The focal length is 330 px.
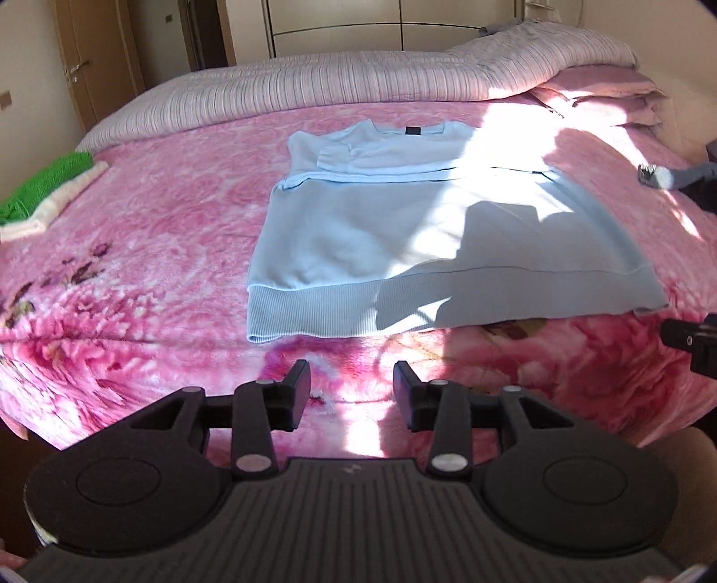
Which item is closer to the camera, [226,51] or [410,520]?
[410,520]

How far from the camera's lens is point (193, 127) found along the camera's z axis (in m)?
0.839

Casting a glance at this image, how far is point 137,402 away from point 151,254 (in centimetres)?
19.7

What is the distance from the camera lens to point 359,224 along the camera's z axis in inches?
13.82

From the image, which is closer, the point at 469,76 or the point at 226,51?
the point at 469,76

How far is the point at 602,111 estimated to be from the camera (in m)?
0.686

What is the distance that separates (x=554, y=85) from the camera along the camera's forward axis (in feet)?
2.352

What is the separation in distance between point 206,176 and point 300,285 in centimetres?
41.1

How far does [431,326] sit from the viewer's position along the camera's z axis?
259 millimetres

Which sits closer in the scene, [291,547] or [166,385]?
[291,547]

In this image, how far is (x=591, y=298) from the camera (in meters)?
0.259

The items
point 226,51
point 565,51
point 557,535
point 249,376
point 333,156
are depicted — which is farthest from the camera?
point 226,51

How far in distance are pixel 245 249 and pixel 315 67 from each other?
2.383 ft

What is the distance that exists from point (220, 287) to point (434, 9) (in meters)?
2.360

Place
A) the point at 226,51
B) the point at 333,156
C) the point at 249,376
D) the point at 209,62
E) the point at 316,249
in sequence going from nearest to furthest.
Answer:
the point at 249,376 → the point at 316,249 → the point at 333,156 → the point at 226,51 → the point at 209,62

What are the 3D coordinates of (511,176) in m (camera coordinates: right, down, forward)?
(0.249, -0.172, 0.456)

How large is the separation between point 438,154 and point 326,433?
0.454 m

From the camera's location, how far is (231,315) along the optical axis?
0.947 feet

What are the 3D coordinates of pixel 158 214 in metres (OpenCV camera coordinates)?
(-0.306, -0.117, 0.463)

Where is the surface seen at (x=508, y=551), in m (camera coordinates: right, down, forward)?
(0.025, 0.041, 0.035)

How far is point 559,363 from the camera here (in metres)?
0.232

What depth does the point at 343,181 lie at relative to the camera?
17.23 inches

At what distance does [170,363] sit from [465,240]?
300mm
